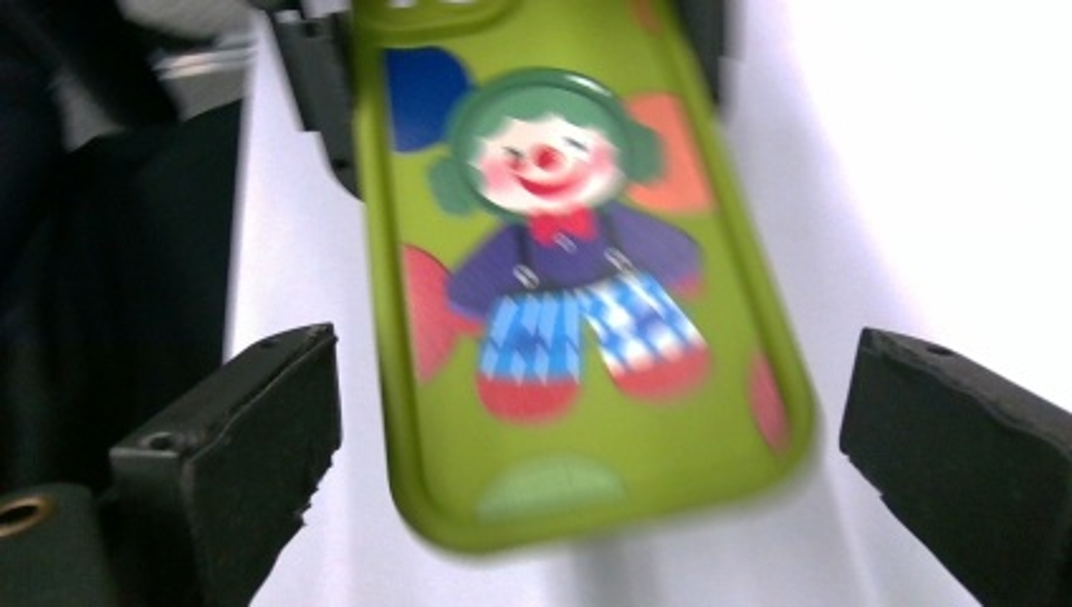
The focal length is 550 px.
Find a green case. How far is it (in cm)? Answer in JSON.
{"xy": [597, 390], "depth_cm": 10.0}
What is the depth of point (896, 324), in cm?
18.0
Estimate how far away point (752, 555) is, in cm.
15.9
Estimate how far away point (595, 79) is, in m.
0.12
